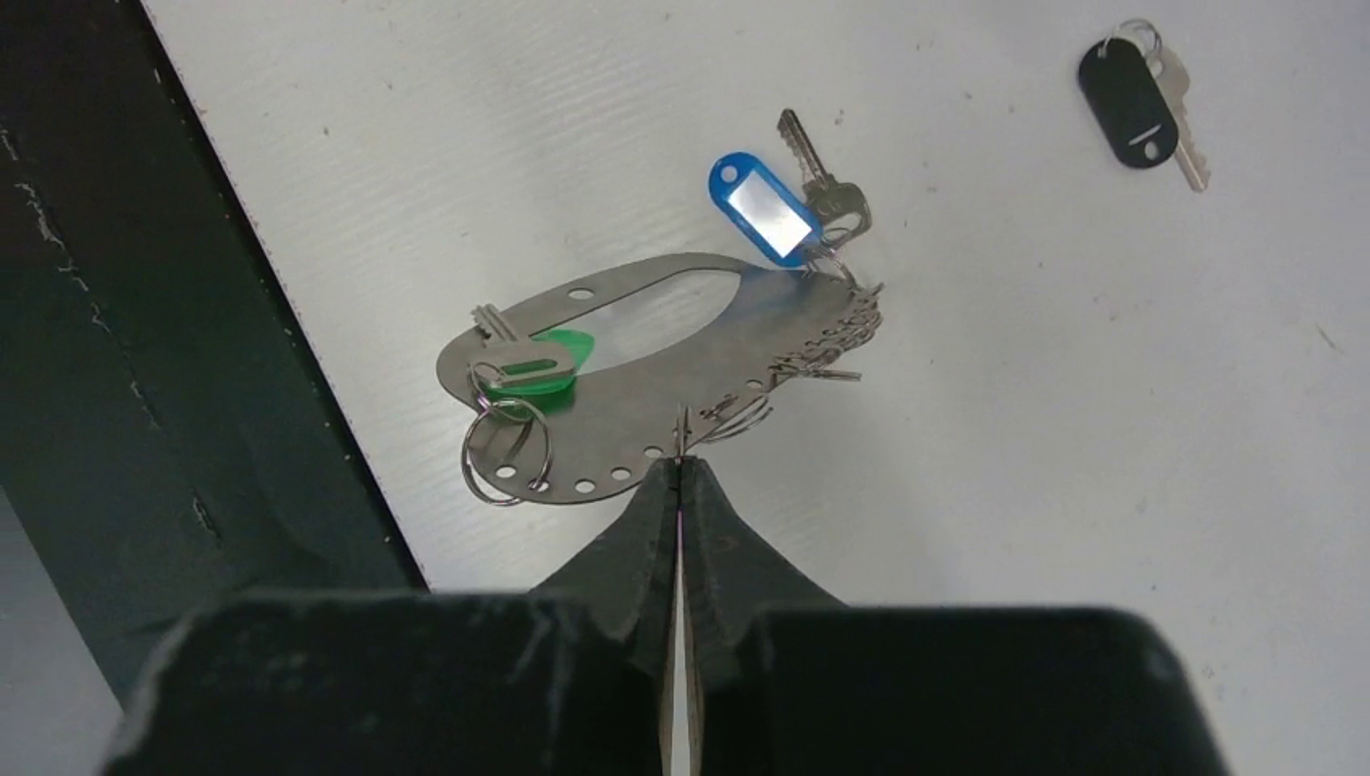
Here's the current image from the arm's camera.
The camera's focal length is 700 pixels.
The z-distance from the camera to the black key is 247 mm.
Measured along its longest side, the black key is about 48 mm.
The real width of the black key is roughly 23 mm.
